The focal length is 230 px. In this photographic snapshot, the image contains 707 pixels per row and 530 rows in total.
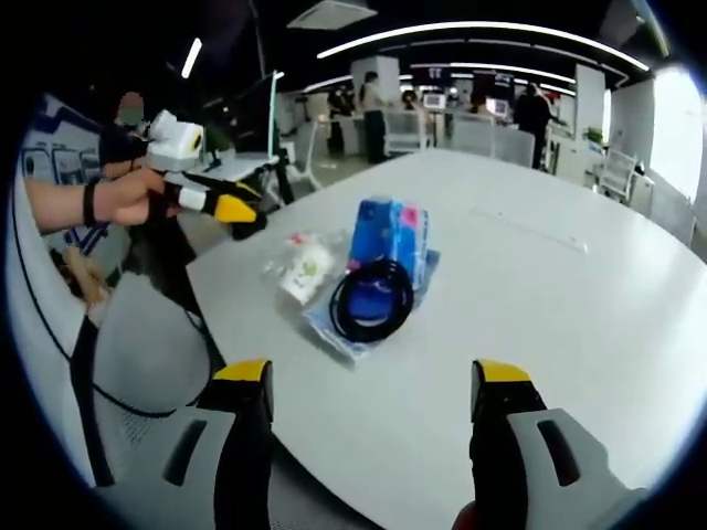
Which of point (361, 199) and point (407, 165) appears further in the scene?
point (407, 165)

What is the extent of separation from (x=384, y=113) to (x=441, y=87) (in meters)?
1.21

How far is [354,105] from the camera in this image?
3.81 meters

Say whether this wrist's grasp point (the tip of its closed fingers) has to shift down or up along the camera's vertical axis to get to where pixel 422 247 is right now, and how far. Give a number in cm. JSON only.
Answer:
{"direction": "up", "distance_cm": 6.9}

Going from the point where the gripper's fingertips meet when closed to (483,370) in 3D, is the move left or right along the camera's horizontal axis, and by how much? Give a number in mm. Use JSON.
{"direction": "right", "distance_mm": 43}

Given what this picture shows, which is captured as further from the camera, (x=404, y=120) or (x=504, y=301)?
(x=404, y=120)

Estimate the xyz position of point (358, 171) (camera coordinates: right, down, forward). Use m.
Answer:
(-0.095, -1.266, 3.316)

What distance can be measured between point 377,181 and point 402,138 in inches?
84.07

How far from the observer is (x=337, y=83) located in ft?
12.07

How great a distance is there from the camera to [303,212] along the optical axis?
0.59m

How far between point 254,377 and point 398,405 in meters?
0.18

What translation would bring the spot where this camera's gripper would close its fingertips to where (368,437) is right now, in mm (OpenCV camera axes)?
(-8, 121, 51)

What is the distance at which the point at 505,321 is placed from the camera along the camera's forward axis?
0.27 m

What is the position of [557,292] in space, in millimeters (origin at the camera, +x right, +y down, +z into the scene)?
(312, 57, 282)

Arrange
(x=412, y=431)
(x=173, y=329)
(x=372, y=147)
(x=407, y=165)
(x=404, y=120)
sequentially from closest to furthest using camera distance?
(x=412, y=431) → (x=173, y=329) → (x=407, y=165) → (x=404, y=120) → (x=372, y=147)

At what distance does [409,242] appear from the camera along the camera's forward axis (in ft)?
1.09

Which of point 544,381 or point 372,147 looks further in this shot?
point 372,147

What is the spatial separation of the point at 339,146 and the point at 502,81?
3.21 m

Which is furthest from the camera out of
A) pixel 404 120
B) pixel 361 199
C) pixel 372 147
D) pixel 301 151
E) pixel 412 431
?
pixel 372 147

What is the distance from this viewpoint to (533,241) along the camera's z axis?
0.39 m

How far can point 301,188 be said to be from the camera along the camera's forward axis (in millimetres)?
1580

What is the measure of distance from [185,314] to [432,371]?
1.287 feet

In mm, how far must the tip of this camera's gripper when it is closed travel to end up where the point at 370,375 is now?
134

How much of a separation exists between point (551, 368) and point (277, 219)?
2.111 feet

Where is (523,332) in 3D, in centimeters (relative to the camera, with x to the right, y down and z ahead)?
(20.7, 9.9, 24.5)

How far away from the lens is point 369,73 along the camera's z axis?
2.92 metres

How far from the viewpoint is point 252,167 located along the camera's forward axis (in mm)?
510
